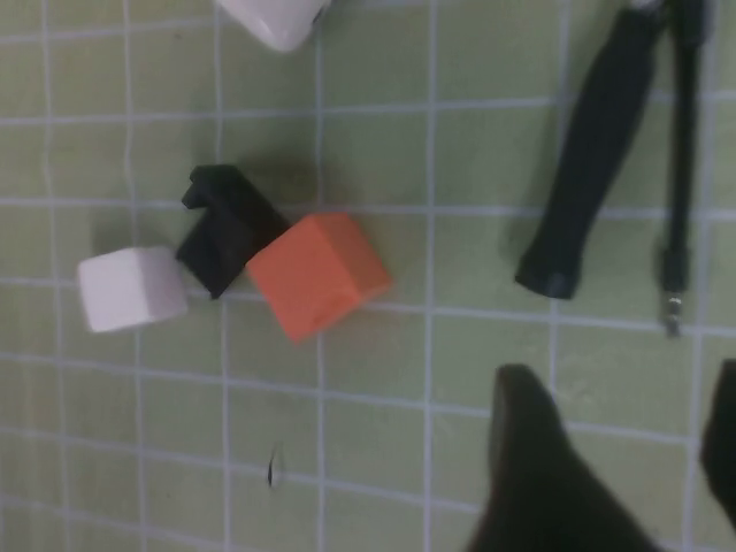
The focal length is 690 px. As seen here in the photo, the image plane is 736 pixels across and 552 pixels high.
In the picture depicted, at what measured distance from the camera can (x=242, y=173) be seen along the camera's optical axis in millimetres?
299

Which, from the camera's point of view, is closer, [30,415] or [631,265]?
[631,265]

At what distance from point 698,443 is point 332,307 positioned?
0.463ft

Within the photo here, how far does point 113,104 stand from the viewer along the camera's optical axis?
31.1 cm

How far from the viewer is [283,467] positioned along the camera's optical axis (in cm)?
31.3

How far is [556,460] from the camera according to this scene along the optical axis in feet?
0.28

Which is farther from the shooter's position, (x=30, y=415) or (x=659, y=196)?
(x=30, y=415)

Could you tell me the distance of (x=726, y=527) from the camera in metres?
0.25

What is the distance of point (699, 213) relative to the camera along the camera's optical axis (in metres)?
0.24

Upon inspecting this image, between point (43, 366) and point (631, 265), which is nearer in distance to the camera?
point (631, 265)

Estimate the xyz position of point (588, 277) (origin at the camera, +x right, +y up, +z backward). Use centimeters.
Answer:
(8.6, 0.2, -25.9)

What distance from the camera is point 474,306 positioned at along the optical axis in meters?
0.28

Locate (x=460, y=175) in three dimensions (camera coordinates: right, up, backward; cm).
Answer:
(4.0, 4.3, -27.2)

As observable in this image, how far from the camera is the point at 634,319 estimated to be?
0.836 feet

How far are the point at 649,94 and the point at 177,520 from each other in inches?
10.91

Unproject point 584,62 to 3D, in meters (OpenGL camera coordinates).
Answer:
(0.082, 0.080, -0.252)

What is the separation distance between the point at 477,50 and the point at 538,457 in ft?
0.70

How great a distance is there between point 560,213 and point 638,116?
4.1cm

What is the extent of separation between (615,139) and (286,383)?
0.17 meters

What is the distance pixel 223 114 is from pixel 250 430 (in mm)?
141

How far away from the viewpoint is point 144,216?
1.029ft
